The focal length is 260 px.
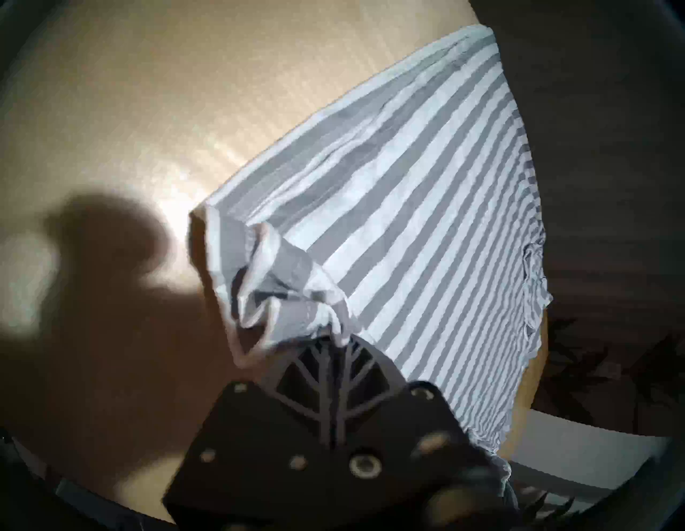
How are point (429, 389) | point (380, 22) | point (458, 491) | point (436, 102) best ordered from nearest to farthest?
point (458, 491) < point (429, 389) < point (380, 22) < point (436, 102)

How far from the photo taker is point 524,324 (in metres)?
0.462

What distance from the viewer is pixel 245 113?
4.66 inches

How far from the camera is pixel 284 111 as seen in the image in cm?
13.1

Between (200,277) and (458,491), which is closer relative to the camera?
(458,491)

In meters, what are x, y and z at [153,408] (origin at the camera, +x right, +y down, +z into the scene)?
(-0.082, 0.064, 0.101)

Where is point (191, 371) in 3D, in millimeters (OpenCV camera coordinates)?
(-67, 49, 111)

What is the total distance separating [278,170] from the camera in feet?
0.421

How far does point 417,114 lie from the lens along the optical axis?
0.198 meters

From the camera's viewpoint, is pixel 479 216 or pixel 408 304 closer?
pixel 408 304

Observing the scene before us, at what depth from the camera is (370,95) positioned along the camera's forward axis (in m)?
0.164

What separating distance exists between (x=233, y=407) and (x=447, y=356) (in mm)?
248

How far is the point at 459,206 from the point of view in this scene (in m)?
0.252

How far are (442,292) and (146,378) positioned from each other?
0.763ft

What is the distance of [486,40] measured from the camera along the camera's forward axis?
11.35 inches

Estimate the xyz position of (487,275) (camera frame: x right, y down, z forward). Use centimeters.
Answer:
(18.7, 1.4, 31.2)

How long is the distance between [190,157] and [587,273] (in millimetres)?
1462

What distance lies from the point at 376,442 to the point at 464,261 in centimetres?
25.0

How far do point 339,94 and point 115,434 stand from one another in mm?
214

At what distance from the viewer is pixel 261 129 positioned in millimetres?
124

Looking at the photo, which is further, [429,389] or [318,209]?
[318,209]

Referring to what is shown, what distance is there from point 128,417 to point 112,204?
0.090 meters

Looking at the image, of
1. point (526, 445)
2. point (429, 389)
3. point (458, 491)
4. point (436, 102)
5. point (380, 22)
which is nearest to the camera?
point (458, 491)
